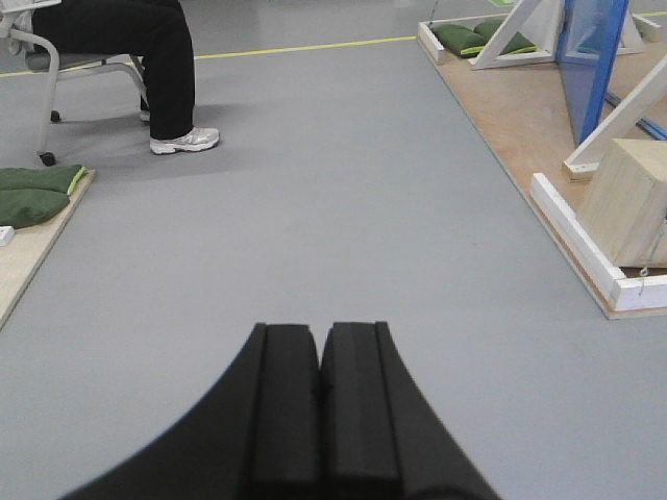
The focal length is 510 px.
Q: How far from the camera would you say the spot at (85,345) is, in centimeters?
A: Estimated at 132.6 centimeters.
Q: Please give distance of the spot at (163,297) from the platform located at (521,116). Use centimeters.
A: Straight line: 161.0 centimeters.
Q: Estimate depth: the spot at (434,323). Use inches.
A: Its depth is about 50.8 inches.
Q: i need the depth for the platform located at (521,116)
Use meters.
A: It's roughly 2.167 meters from the lens.
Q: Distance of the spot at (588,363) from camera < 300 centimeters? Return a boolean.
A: true
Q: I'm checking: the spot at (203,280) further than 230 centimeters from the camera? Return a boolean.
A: false
